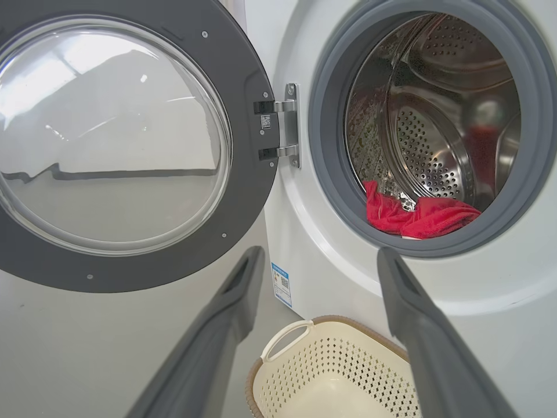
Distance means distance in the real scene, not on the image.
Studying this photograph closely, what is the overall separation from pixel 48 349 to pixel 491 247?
897 mm

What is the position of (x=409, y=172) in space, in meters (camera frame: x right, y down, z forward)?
(0.347, -0.099, 0.737)

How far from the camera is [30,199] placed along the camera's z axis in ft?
1.221

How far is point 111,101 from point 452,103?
63.2cm

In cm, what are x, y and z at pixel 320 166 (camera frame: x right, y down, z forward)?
(7.0, -7.1, 48.1)

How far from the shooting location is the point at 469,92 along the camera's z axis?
0.565 meters

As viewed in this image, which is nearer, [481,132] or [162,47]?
[162,47]

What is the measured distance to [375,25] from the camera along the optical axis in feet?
1.133

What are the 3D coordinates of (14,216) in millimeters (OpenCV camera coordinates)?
(-317, 10, 368)

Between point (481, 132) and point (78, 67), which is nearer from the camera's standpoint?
point (78, 67)

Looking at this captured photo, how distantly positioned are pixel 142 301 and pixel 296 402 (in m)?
0.519

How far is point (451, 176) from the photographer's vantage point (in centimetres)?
64.4

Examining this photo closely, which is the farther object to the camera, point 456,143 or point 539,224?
point 456,143

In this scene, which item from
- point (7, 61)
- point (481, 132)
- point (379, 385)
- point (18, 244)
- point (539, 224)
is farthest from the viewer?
point (481, 132)

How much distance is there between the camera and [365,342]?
474mm

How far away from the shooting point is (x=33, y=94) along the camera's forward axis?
1.112 ft

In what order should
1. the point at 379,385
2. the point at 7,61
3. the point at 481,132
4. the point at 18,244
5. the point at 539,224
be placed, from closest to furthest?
1. the point at 539,224
2. the point at 7,61
3. the point at 18,244
4. the point at 379,385
5. the point at 481,132

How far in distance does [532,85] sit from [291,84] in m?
0.327

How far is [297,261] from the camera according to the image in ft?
1.939

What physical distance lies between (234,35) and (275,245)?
1.290 feet

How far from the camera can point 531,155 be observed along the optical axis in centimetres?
24.5

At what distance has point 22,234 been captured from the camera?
377mm

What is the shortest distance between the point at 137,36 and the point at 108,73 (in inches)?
2.18
